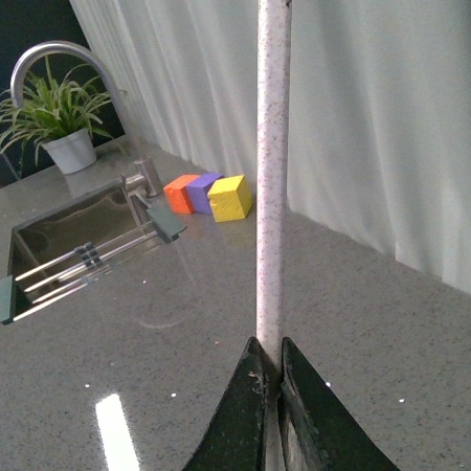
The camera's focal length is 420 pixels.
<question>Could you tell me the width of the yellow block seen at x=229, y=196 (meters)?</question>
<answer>Approximately 0.075 m.</answer>
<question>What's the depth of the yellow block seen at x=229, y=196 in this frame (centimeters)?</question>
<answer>Around 73.1 cm.</answer>
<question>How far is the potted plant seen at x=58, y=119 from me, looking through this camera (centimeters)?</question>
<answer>I'd estimate 131.7 cm.</answer>
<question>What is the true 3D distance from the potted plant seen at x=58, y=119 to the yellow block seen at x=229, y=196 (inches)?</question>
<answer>approx 33.9 in</answer>
